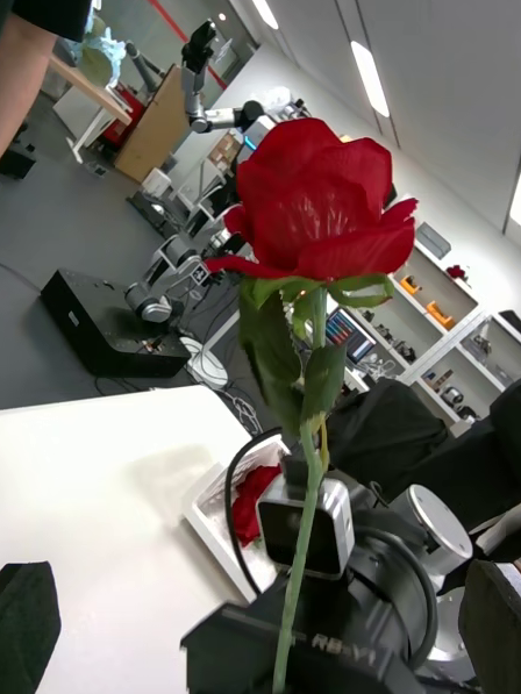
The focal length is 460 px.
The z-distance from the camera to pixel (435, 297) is 5.380 m.
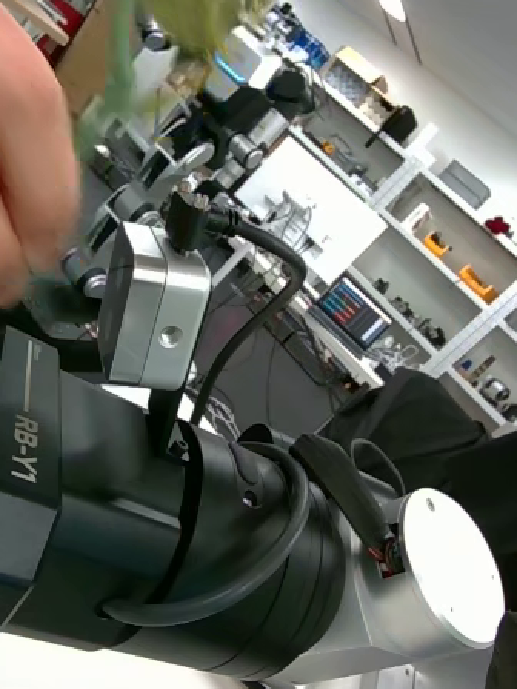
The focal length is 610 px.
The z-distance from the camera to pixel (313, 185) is 3.042 m.
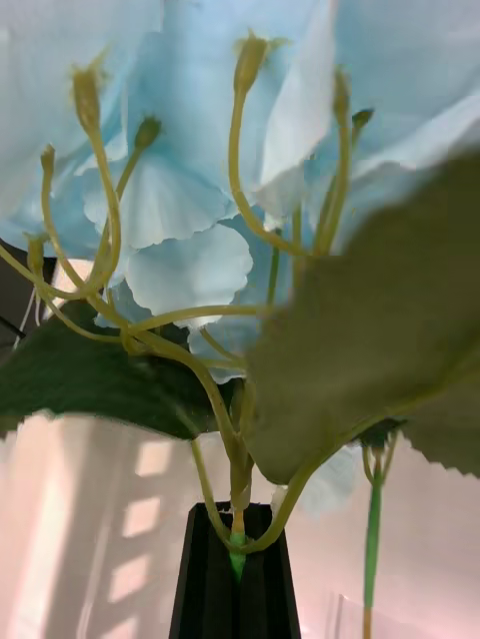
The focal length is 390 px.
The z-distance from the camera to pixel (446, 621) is 0.178 m.
